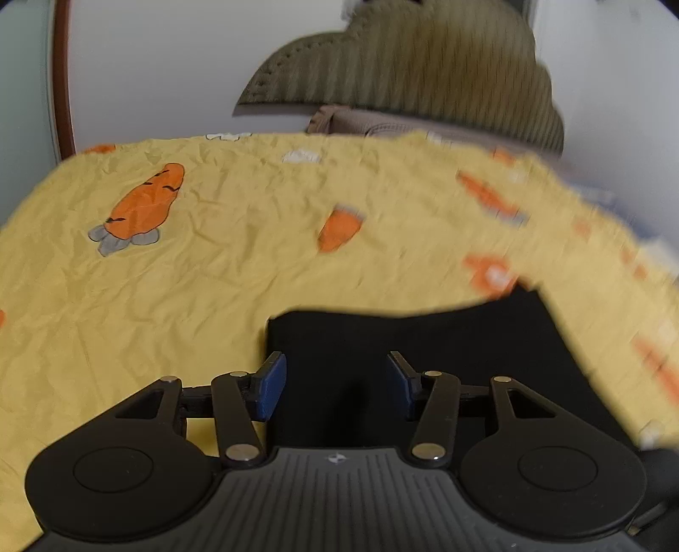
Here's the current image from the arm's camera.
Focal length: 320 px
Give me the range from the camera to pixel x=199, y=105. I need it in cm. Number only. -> 100.1
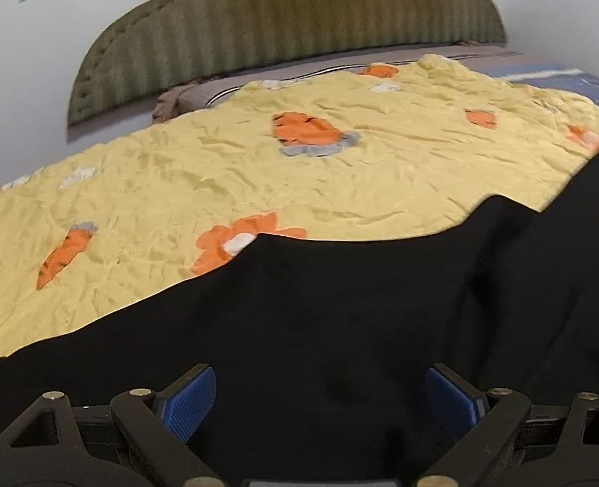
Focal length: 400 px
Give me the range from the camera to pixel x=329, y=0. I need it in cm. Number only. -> 131.7
